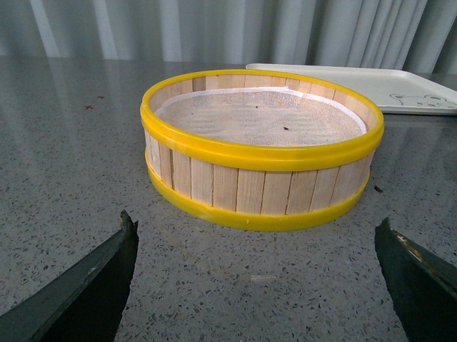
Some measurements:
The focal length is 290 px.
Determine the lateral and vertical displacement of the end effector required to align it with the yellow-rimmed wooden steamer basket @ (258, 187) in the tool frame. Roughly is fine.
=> 1cm right, then 3cm down.
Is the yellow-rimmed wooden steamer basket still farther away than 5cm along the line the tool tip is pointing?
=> Yes.
